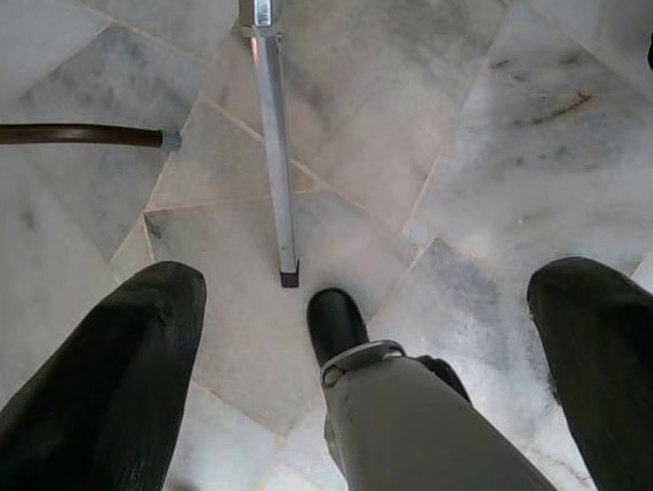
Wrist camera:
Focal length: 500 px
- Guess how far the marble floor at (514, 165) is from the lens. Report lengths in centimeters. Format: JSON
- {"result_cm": 61.9}
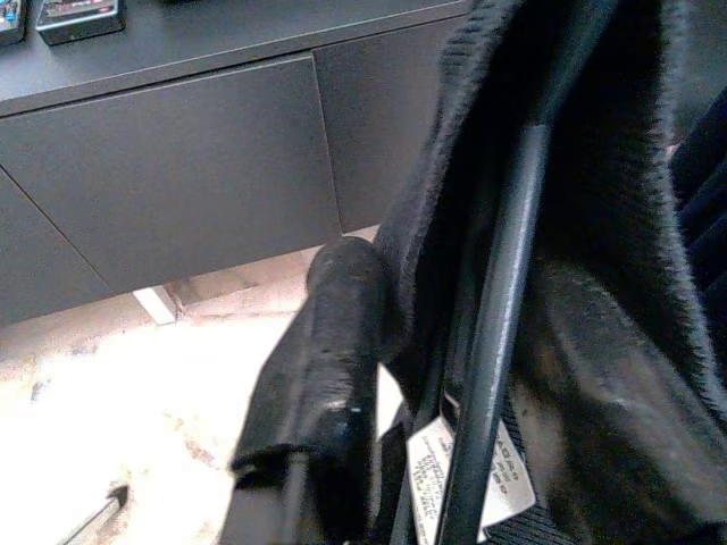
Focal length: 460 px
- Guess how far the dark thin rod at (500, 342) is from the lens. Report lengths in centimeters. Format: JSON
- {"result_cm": 6.3}
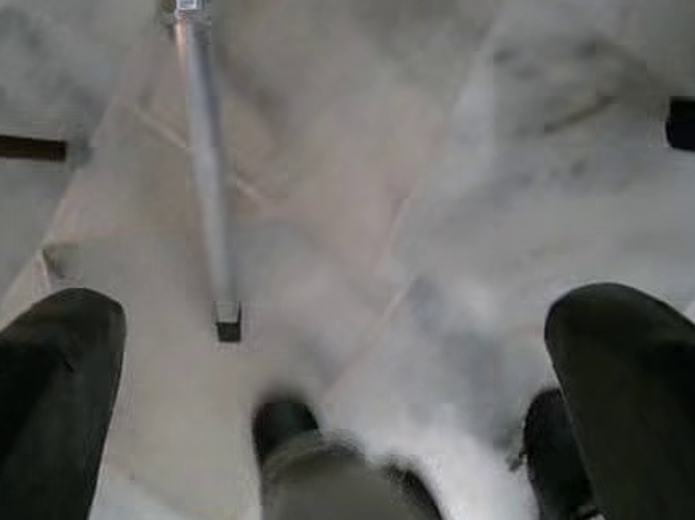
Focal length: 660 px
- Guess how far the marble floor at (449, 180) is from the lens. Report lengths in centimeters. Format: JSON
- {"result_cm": 63.9}
